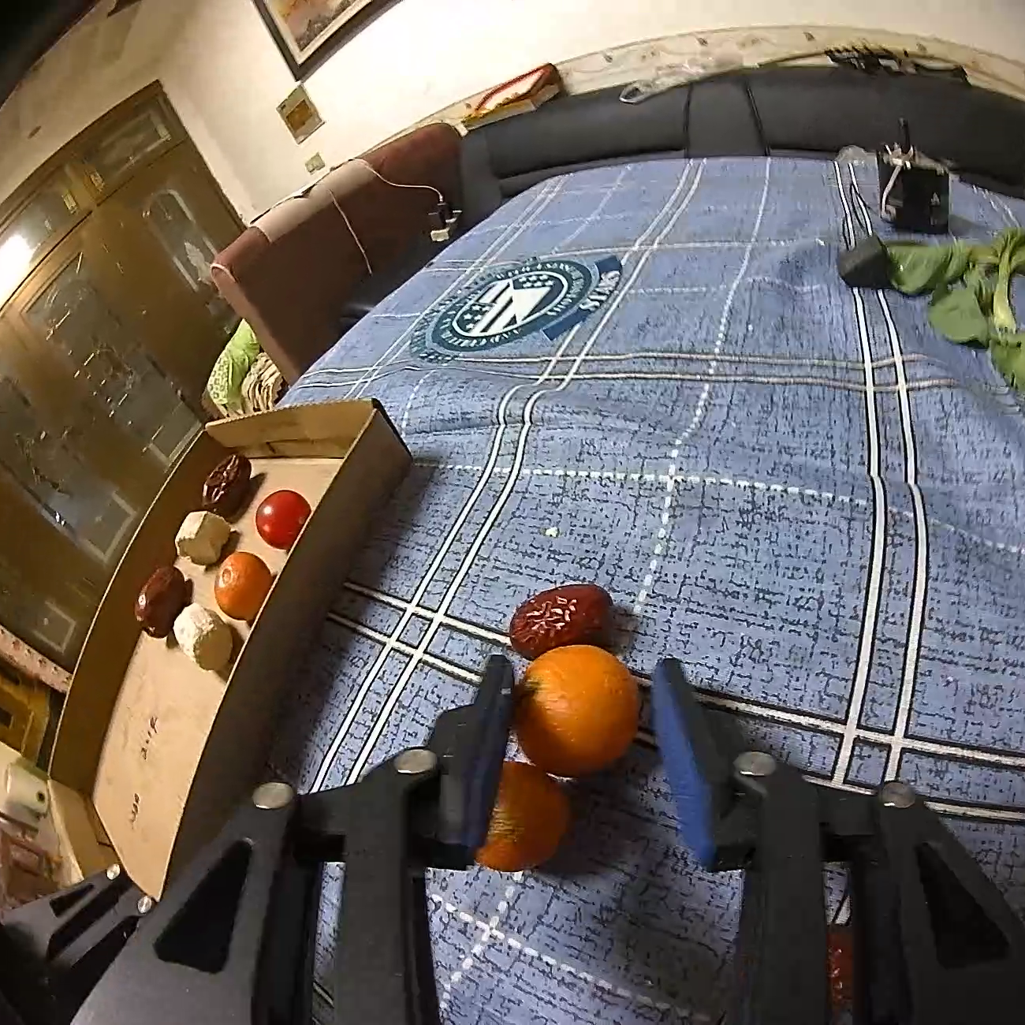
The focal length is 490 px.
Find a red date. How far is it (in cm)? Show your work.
Pixel: (560, 617)
Edges: (506, 627), (615, 613)
Size in the image = sqrt((615 - 506)^2 + (627 - 613)^2) = 110 px
Real size: about 3.3 cm
Distance = focal length * real size / size in the image = 490 * 3.3 / 110 = 14.7 cm
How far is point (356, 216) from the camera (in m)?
1.132
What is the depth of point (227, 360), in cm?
167.8
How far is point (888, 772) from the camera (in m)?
0.098
